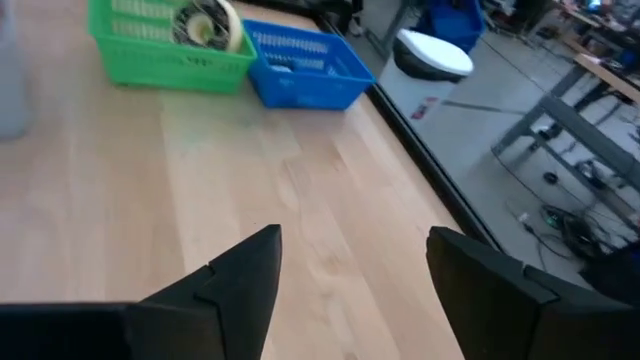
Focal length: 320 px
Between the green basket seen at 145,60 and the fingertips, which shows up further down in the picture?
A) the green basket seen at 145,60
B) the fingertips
B
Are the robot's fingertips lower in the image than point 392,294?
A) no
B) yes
A
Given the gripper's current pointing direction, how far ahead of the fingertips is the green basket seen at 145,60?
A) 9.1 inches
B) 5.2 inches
A
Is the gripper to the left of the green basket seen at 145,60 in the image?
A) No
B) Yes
A
